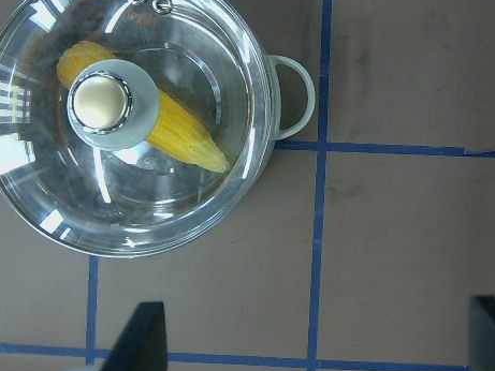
distance camera the corn at (179, 135)
(a) 75.5 cm (b) 45.4 cm
(b) 45.4 cm
Depth reading at the lid at (74, 160)?
(a) 47.4 cm (b) 24.5 cm
(a) 47.4 cm
Using depth, how far is the corn at (179, 135) from the lid at (74, 160)?
(a) 21.5 cm (b) 2.8 cm (c) 5.6 cm (d) 10.9 cm
(d) 10.9 cm
